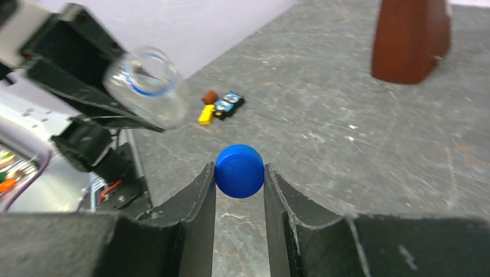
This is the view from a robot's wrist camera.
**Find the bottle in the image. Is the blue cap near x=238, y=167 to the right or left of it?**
right

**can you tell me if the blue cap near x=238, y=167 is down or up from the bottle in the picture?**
down

